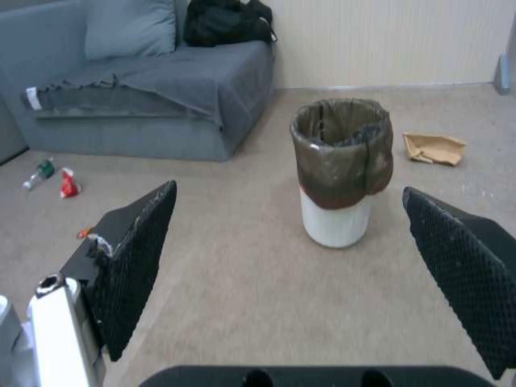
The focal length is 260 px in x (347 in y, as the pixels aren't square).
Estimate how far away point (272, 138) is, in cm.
128.1
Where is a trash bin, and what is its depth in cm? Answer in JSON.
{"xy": [334, 187], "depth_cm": 63.2}
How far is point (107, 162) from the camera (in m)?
1.365
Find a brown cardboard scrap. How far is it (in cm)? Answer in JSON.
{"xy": [427, 148], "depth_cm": 96.2}
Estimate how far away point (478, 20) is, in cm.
128.8
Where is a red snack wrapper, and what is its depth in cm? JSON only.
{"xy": [70, 188], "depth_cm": 118.6}
